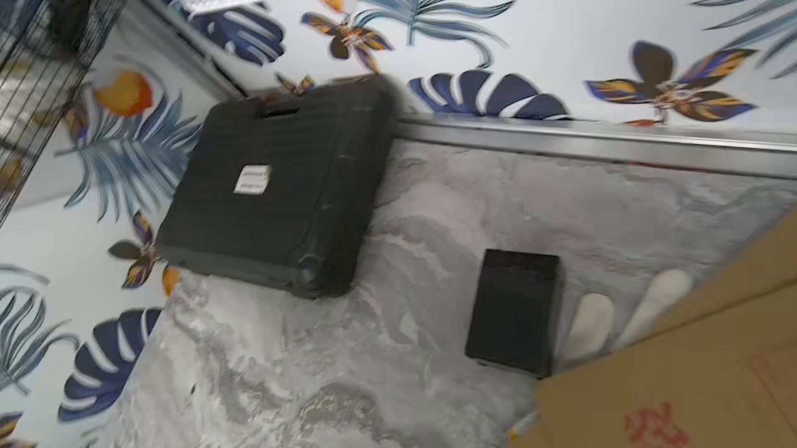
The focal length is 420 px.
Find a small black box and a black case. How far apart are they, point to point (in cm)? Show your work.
Small black box: at (512, 330), depth ~ 38.2 cm
Black case: at (282, 239), depth ~ 53.0 cm
Offset across the image ~ 25.5 cm
Depth offset = 53.0 - 38.2 = 14.8 cm
Distance = sqrt(offset across the image**2 + depth offset**2) = sqrt(25.5**2 + 14.8**2) = 29.5 cm
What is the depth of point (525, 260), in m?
0.396
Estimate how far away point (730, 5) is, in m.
0.304
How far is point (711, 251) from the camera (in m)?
0.364
